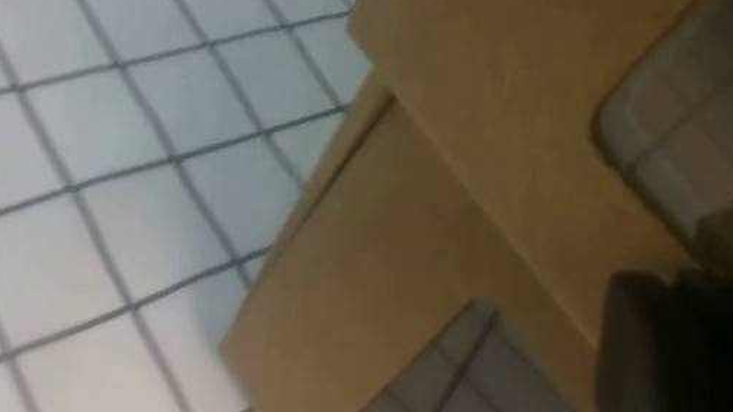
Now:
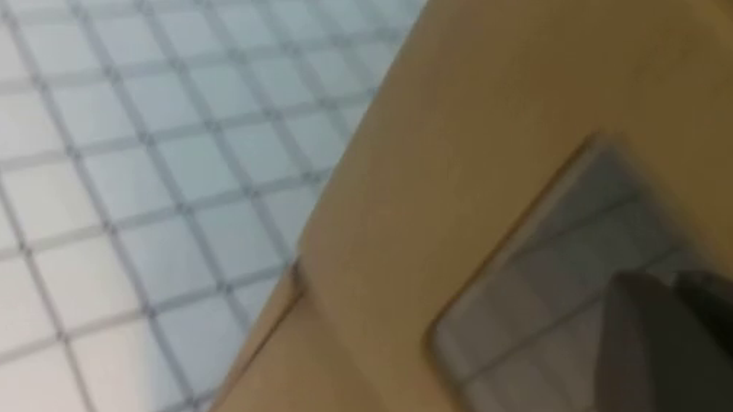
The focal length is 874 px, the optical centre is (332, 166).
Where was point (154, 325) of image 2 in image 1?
[183, 175]
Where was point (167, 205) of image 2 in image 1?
[188, 40]
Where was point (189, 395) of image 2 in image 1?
[233, 254]
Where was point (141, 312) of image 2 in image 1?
[167, 161]
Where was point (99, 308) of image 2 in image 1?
[115, 155]
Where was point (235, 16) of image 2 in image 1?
out of view
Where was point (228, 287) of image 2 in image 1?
[268, 134]
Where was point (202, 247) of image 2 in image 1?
[234, 88]
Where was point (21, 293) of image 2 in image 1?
[18, 138]
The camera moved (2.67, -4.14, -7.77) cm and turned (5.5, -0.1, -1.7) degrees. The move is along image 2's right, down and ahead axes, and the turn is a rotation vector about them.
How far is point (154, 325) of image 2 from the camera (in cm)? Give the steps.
In image 1: (183, 175)
Lens distortion: small
Corrected for the turn = (183, 175) rotated by (-5.5, 0.1, 1.7) degrees = (182, 255)
Parallax in y = 255 - 325 = -70 px
Pixels from centre = 255 - 166 = 89 px
Depth = (focal length × move down - pixels from centre × move ahead) / parallax = (874 × (-4.14) - 89 × (-7.77)) / (-70) = (-3618.36 - (-691.53)) / (-70) = -2926.83 / (-70) = 41.8 cm
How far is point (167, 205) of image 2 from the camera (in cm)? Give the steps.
In image 1: (188, 40)
Lens distortion: small
Corrected for the turn = (188, 40) rotated by (-5.5, 0.1, 1.7) degrees = (193, 121)
Parallax in y = 121 - 205 = -84 px
Pixels from centre = 121 - 166 = -45 px
Depth = (focal length × move down - pixels from centre × move ahead) / parallax = (874 × (-4.14) - (-45) × (-7.77)) / (-84) = (-3618.36 - 349.65) / (-84) = -3968.01 / (-84) = 47.2 cm
